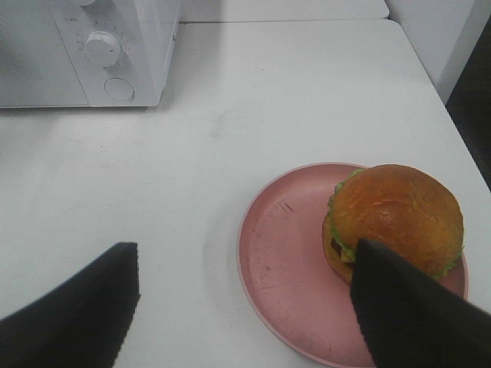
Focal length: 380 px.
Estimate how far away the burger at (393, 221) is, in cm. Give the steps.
Physical size ≈ 11.7 cm
Endpoints: (324, 224), (463, 219)
Size in the image = √((463 - 324)² + (224 - 219)²) = 139 px
Distance from the camera = focal length · physical size / size in the image = 380 · 11.7 / 139 = 32.0 cm
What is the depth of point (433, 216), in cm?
29.4
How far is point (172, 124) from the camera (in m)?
0.52
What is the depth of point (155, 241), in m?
0.40
